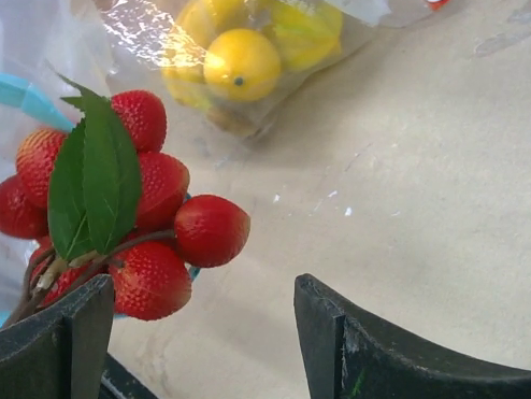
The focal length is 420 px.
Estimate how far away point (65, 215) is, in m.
0.170
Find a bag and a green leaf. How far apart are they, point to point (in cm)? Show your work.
Bag: pixel (232, 42), depth: about 33.2 cm
Green leaf: pixel (69, 233), depth: about 17.1 cm
Offset across the image: about 17.1 cm
Depth offset = 33.2 - 17.1 = 16.1 cm
Total distance = sqrt(offset across the image^2 + depth offset^2) = sqrt(17.1^2 + 16.1^2) = 23.5 cm
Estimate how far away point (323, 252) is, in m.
0.343
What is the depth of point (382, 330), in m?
0.093
